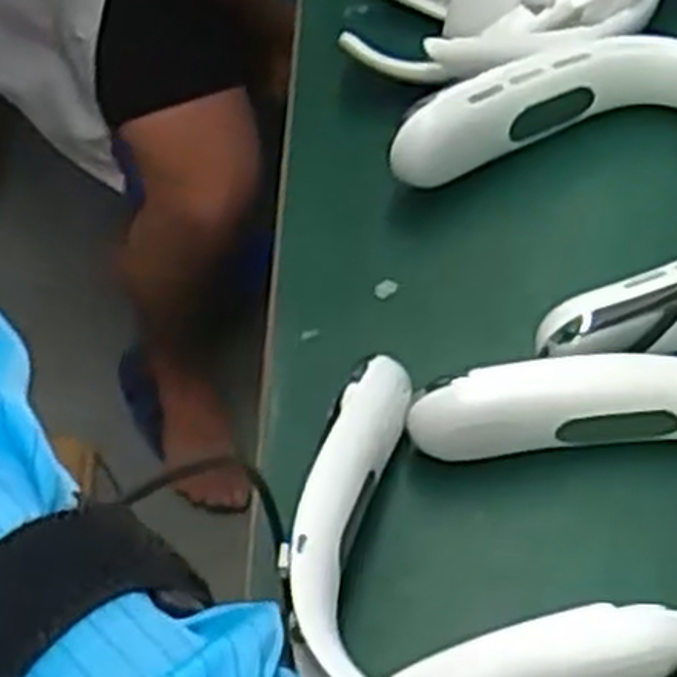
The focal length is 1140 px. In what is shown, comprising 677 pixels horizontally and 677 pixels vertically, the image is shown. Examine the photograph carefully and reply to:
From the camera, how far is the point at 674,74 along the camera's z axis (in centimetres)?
65.4

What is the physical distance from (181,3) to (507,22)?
1.587 ft

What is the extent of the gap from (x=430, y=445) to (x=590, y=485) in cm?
8.3

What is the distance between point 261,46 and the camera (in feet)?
3.568

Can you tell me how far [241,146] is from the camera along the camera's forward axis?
3.555ft

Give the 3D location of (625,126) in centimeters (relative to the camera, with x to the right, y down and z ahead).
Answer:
(17.1, -12.6, 67.6)

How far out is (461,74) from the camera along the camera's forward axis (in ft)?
2.174

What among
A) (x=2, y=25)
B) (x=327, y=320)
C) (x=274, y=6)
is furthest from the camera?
(x=2, y=25)

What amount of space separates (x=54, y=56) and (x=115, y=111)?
0.342 feet

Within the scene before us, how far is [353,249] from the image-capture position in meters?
0.641

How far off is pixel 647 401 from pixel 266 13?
669 millimetres

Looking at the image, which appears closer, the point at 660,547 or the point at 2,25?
the point at 660,547

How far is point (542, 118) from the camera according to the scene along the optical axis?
66.7 cm

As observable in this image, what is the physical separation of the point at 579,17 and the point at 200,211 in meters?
0.516

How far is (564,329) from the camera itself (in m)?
0.542

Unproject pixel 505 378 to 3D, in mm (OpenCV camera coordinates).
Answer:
(79, 19, 533)

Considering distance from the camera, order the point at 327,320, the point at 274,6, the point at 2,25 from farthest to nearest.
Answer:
1. the point at 2,25
2. the point at 274,6
3. the point at 327,320

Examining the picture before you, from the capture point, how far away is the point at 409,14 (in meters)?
0.735

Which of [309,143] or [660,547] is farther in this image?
[309,143]

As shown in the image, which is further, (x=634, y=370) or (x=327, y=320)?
(x=327, y=320)

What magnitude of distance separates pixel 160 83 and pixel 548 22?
54.9 centimetres

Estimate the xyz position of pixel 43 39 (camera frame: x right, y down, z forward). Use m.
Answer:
(-0.295, -0.300, 1.181)

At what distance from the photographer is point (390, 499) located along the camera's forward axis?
0.580 metres
